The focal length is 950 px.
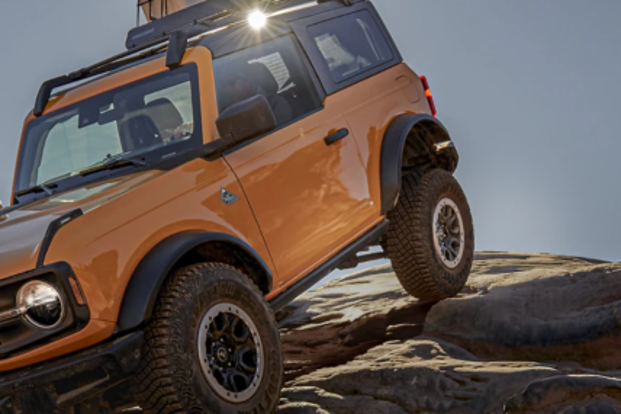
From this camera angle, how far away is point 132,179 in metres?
4.93

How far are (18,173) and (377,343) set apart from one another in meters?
2.92

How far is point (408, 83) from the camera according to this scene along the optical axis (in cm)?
737

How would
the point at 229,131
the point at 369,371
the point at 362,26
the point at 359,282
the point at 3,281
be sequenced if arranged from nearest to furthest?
1. the point at 3,281
2. the point at 229,131
3. the point at 369,371
4. the point at 362,26
5. the point at 359,282

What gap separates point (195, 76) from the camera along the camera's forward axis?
5477 millimetres

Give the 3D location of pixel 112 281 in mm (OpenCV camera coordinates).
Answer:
(-919, 343, 4362)

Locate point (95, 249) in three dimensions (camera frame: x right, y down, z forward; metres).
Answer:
(-0.99, 0.19, 4.32)

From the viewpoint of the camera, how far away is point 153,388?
4391 mm

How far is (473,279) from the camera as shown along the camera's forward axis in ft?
28.3

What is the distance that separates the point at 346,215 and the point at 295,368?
142cm

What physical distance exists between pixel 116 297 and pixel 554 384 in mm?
2499

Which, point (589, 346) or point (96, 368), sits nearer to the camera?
point (96, 368)

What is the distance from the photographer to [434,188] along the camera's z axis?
7171 mm

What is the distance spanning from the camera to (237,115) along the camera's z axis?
16.4 ft

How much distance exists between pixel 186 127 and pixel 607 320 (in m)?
3.24

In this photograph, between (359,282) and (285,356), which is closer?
(285,356)

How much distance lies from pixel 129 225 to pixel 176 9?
215 inches

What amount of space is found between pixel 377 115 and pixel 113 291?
294 centimetres

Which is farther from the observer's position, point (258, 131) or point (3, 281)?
point (258, 131)

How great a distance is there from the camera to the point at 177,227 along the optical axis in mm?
4769

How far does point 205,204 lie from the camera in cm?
499

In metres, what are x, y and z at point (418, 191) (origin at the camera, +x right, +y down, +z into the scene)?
(0.79, -0.11, 7.03)

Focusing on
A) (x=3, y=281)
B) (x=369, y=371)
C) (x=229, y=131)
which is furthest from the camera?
(x=369, y=371)
